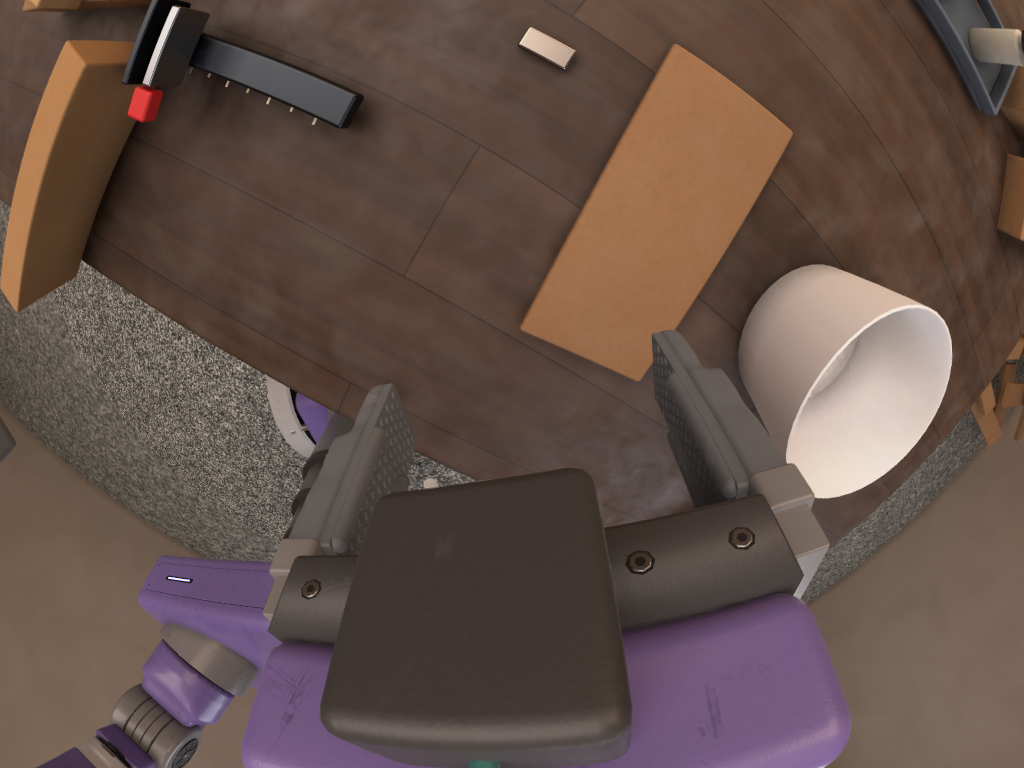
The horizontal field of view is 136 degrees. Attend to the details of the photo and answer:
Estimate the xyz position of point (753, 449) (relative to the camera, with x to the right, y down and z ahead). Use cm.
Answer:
(5.6, 1.5, 8.8)

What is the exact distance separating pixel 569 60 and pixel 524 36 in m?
0.035

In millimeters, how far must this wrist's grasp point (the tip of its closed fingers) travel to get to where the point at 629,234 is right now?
202

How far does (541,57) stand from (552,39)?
0.016 metres

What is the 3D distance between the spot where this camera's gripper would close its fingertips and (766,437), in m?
0.089

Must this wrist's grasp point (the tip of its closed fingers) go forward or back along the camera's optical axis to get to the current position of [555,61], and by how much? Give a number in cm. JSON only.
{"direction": "forward", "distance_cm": 7.7}

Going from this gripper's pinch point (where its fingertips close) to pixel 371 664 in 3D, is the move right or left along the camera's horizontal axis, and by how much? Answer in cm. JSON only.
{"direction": "left", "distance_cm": 2.0}

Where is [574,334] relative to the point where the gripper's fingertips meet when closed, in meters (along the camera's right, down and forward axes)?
(0.046, -0.043, 0.191)

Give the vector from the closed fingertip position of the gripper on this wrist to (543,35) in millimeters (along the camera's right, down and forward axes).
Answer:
(16, -238, 66)

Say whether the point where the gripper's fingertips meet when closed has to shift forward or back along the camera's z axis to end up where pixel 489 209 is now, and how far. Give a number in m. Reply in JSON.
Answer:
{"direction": "forward", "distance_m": 0.144}

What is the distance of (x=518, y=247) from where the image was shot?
318 mm

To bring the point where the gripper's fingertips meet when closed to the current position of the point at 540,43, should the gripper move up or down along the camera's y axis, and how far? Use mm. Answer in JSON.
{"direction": "up", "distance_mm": 233}

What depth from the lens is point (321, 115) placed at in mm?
233

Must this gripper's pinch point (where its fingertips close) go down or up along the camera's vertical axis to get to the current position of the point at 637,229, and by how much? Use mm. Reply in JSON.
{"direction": "up", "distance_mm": 118}

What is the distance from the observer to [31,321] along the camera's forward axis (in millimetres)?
1130

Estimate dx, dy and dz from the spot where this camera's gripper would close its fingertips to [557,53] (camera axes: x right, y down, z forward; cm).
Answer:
(2.6, -22.7, 7.3)

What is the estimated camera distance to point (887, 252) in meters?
0.299

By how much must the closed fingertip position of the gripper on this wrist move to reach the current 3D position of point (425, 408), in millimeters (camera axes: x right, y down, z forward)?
(-87, 21, 242)

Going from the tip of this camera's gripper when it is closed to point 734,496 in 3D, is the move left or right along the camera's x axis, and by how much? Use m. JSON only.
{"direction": "right", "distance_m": 0.044}
